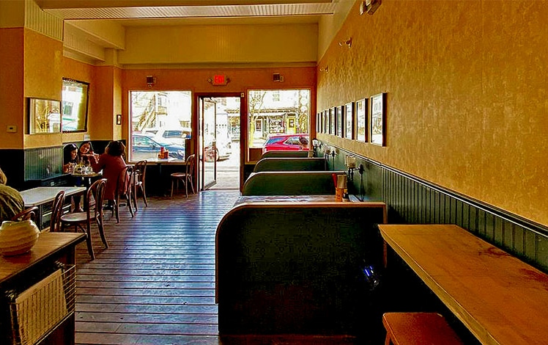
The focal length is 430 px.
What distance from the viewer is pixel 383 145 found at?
11.5 feet

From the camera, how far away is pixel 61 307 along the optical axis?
2182 millimetres

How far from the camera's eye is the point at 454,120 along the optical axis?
84.0 inches

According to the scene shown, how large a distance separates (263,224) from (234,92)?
734cm

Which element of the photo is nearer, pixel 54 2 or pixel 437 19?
pixel 437 19

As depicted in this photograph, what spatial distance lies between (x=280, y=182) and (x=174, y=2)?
337cm

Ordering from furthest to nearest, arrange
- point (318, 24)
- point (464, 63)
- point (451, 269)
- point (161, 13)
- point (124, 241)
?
point (318, 24) → point (161, 13) → point (124, 241) → point (464, 63) → point (451, 269)

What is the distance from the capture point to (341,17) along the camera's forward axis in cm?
562

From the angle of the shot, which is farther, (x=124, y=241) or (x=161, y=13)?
(x=161, y=13)

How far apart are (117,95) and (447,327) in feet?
30.8

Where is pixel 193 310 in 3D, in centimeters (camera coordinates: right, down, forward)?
(-64, 111, 345)

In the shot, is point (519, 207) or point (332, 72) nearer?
point (519, 207)

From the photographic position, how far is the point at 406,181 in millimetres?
2834

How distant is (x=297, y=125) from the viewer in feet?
33.4

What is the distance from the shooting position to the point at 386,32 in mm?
3334

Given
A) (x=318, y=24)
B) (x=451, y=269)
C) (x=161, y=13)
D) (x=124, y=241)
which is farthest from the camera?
(x=318, y=24)

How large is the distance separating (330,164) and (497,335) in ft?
18.5

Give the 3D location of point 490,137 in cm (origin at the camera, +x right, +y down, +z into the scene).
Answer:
(89, -14, 177)

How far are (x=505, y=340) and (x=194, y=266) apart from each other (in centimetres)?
394

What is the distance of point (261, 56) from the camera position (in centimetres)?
952

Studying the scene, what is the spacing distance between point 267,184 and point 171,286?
64.8 inches

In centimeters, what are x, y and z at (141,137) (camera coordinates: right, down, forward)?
(-318, -83, 1024)

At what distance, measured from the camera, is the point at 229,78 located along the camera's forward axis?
9.88m
